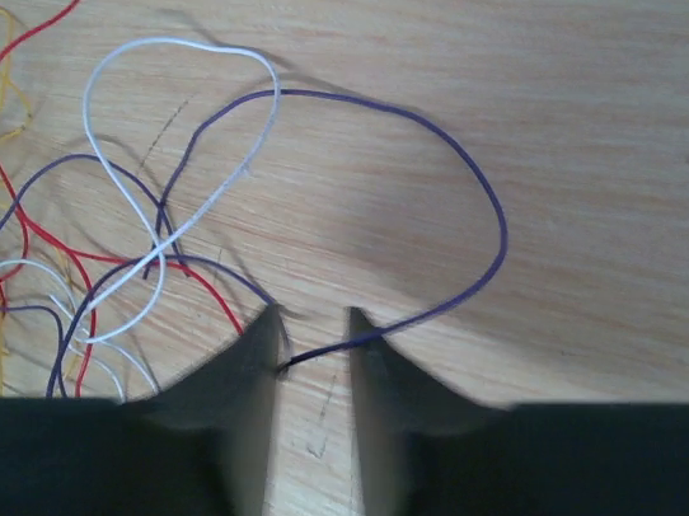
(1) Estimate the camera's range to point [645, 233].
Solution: approximately 133 mm
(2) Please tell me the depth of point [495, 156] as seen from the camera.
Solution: approximately 147 mm
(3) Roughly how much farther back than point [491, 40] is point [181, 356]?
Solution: approximately 57 mm
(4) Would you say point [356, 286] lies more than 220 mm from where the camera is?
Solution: no
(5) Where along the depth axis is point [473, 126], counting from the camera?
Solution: approximately 149 mm
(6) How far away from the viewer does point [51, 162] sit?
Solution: approximately 229 mm
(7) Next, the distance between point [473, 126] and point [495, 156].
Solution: approximately 11 mm
